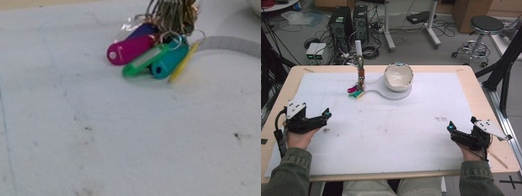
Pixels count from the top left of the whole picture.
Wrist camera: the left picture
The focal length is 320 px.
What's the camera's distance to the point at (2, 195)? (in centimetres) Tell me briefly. 18.9 centimeters from the camera.
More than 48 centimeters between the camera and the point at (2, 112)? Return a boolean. false
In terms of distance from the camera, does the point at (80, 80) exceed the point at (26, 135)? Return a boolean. true
